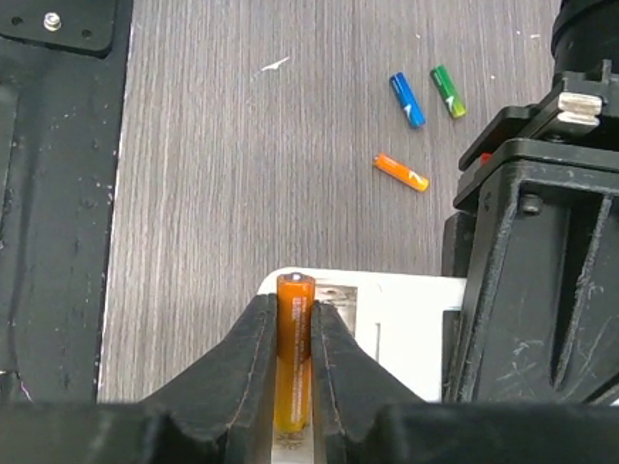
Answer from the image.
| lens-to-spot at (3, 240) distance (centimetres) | 32 |
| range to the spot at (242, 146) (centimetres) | 38 |
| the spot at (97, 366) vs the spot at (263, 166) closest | spot at (97, 366) |
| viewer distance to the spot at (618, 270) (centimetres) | 13 |
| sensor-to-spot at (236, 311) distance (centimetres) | 35 |
